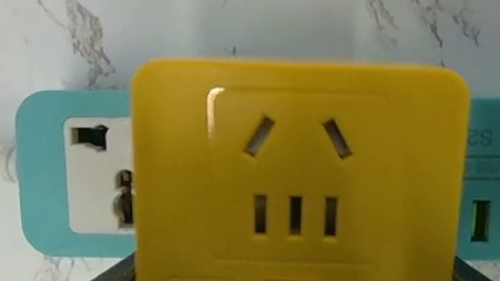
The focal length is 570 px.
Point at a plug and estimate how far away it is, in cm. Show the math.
Location: (298, 188)
Edge pixels: (136, 211), (457, 221)
Size in the image = √((457 - 136)² + (221 - 211)²) = 321 px
Actual size ≈ 5.8 cm
Depth = focal length × actual size / size in the image = 570 × 5.8 / 321 = 10.3 cm
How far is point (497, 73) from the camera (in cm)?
18.7
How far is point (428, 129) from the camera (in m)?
0.098
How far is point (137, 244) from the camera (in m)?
0.102
